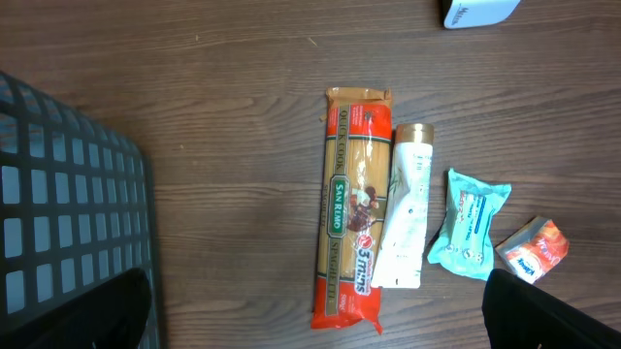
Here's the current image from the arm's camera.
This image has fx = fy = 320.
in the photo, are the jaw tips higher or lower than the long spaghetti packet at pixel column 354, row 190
lower
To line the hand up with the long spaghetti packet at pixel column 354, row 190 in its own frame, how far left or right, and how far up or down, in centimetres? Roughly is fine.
right: 5 centimetres / down: 12 centimetres
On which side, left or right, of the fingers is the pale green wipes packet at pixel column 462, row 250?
right
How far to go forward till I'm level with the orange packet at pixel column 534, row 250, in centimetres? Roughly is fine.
24 centimetres
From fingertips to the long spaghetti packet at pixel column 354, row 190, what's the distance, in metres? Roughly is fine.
0.31 metres
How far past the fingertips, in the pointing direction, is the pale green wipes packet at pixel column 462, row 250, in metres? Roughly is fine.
0.24 metres
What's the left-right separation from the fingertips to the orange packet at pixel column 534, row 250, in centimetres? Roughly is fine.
right: 28 centimetres
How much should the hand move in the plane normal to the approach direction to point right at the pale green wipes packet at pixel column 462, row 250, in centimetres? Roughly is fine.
right: 19 centimetres / down: 19 centimetres
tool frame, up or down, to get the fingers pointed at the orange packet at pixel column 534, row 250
down
